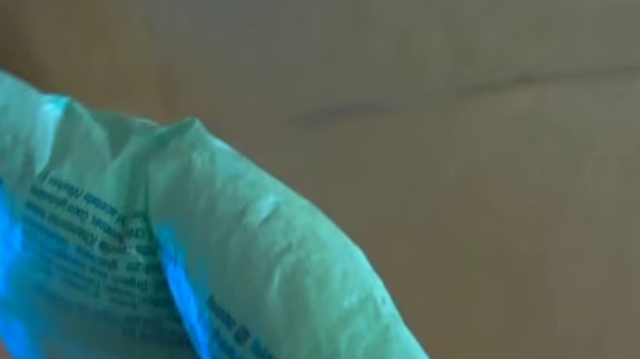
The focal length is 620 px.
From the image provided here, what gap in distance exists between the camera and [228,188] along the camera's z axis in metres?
0.08

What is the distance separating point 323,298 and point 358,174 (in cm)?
16.1

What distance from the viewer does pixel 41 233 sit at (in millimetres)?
90

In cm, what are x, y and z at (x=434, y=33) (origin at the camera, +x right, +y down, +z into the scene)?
(3.7, -4.7, 20.3)

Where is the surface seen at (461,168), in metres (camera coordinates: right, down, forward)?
(0.050, -0.004, 0.229)

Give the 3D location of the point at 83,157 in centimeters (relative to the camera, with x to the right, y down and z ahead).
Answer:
(-3.5, -0.3, 8.9)

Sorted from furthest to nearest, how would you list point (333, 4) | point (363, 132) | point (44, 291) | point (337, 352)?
point (363, 132)
point (333, 4)
point (44, 291)
point (337, 352)

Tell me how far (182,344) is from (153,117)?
0.15 meters

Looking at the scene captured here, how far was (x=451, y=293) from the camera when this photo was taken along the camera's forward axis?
26.1cm

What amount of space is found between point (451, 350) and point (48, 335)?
0.21 m

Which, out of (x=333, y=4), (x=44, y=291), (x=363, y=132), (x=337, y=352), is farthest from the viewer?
(x=363, y=132)

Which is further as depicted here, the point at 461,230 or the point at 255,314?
the point at 461,230

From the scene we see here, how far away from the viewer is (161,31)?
0.21m

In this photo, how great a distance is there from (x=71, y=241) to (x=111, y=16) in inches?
5.70

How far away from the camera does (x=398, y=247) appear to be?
252mm

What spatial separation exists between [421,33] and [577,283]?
0.396 feet

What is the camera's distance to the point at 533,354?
0.28 meters

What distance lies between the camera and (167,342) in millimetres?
92

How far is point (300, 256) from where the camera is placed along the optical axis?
7.8cm

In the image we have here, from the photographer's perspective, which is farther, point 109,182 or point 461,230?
point 461,230

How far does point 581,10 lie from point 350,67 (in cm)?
7.3

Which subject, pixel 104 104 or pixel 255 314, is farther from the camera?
pixel 104 104

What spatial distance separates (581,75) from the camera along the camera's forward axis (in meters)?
0.21
